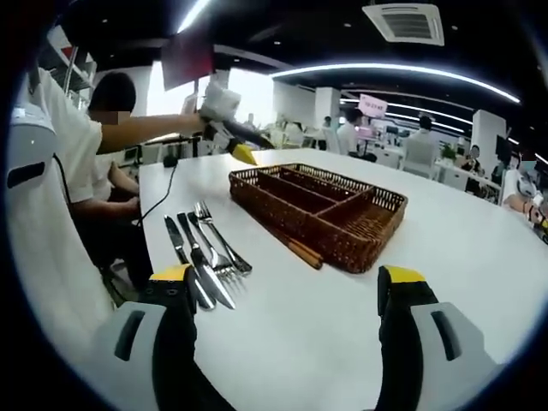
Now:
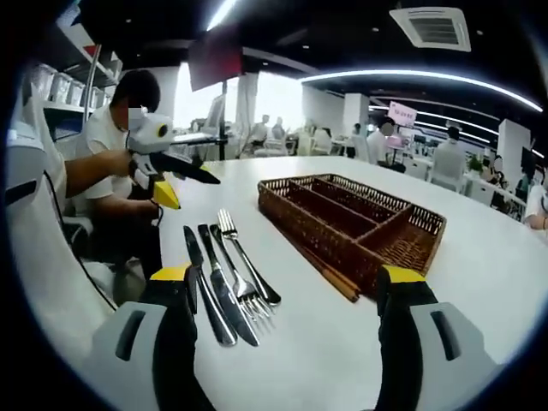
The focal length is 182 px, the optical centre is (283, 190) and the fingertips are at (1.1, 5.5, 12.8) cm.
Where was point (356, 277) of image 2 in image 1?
[319, 248]
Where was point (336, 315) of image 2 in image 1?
[302, 281]
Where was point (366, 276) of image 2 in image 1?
[327, 246]
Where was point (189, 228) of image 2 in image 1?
[170, 217]
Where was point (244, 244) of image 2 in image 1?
[218, 226]
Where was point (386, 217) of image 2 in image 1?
[346, 196]
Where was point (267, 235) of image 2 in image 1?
[240, 219]
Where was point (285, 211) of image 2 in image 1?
[254, 197]
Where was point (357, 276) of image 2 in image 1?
[319, 247]
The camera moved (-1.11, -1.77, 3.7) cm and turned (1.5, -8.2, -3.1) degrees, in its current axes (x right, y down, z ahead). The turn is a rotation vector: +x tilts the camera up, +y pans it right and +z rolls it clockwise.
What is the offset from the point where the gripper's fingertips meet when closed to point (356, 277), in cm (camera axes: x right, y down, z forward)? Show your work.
In image 1: (319, 248)
Lens distortion: too large to triangulate
Estimated depth ≈ 19.1 cm
Right of the camera ≈ 9.0 cm
Down from the camera ≈ 10.7 cm
From the fingertips = (right, down, depth) - fingertips = (9.0, 10.7, 19.1) - (1.1, 5.5, 12.8) = (7.9, 5.2, 6.3) cm
If I closed now, would that point be between the fingertips? no
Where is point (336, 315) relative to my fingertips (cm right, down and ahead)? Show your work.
In image 1: (302, 281)
Lens distortion: too large to triangulate
Estimated depth ≈ 15.1 cm
Right of the camera ≈ 5.5 cm
Down from the camera ≈ 13.0 cm
From the fingertips = (right, down, depth) - fingertips = (5.5, 13.0, 15.1) - (1.1, 5.5, 12.8) = (4.4, 7.5, 2.3) cm
If I closed now, would that point be between the fingertips? no
